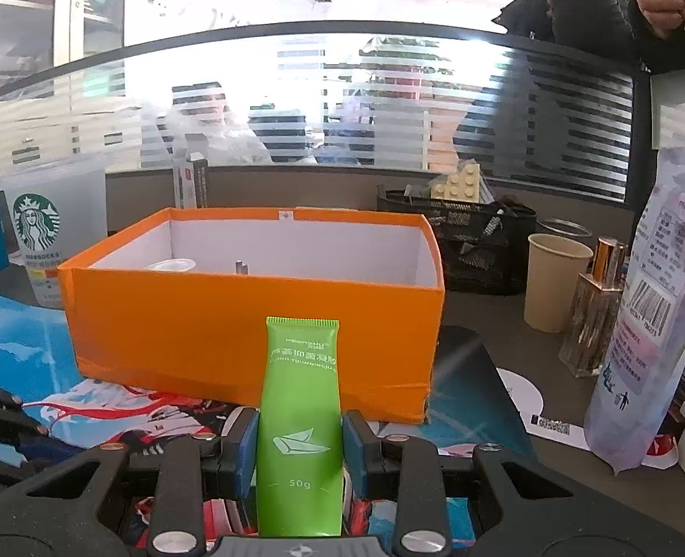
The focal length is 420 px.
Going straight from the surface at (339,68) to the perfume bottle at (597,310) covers 456 millimetres.
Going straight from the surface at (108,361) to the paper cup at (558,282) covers 435 millimetres.
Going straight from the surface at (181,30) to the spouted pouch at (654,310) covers 3065 millimetres.
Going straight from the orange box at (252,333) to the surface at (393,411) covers 111 millimetres.
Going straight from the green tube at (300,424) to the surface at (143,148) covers 642 millimetres.
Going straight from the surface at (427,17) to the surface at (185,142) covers 4818 millimetres.
